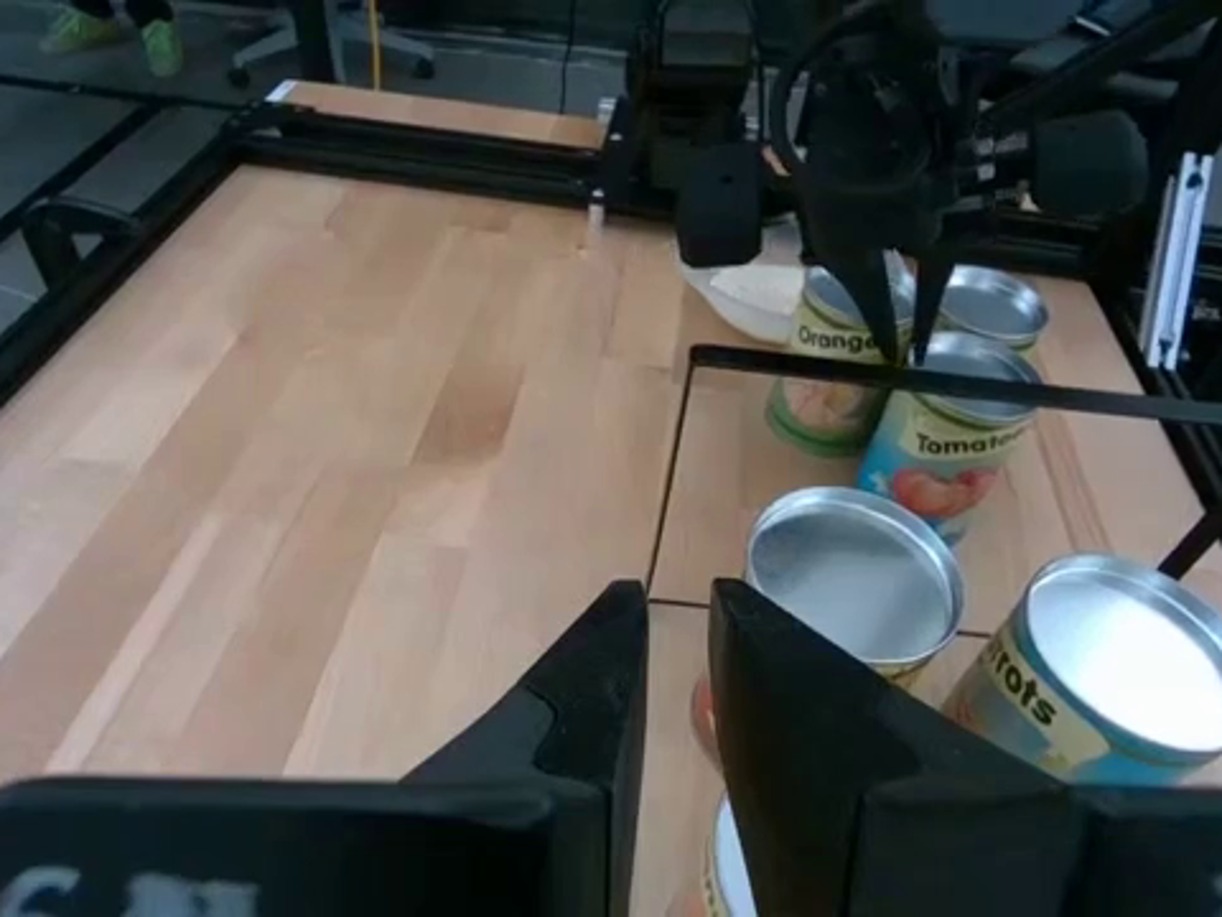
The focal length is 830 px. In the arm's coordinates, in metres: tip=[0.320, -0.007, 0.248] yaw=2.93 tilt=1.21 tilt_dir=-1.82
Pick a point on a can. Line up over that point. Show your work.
Can: at (1111, 683)
Going straight down, the gripper lands: below the image
Error right in the image ≈ 0.149 m
Error up in the image ≈ 0.067 m
Image right, in the arm's axes = (cos(yaw), sin(yaw)) = (cos(2.93), sin(2.93)) = (-0.978, 0.210)
Image up, in the arm's axes = (-sin(yaw), cos(yaw)) = (-0.210, -0.978)
Move = error right × image right + error up × image up = 0.149 × (-0.978, 0.210) + 0.067 × (-0.210, -0.978) = (-0.160, -0.034) m
Target = tip + move = (0.320, -0.007) + (-0.160, -0.034) = (0.160, -0.041) m
Length of the move = √((-0.160)² + (-0.034)²) = 0.164 m
Lined up to begin with (within 0.02 m)? 0.164 ≥ 0.02, so no
